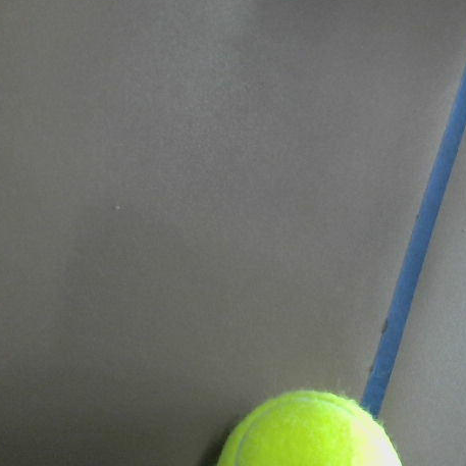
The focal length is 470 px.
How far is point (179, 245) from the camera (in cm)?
20.1
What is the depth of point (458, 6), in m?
0.255
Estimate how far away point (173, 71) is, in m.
0.208
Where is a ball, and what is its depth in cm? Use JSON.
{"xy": [304, 427], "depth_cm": 14.8}
